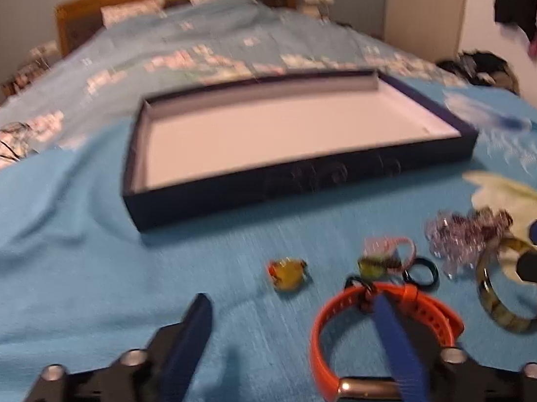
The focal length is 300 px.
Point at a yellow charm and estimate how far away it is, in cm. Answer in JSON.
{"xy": [287, 276], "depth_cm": 15.0}
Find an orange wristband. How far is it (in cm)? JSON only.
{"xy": [316, 354], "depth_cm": 11.5}
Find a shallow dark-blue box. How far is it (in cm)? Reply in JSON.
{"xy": [297, 188], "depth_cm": 20.3}
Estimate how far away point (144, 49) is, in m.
0.787
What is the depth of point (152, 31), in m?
1.251
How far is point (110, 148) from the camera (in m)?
0.259
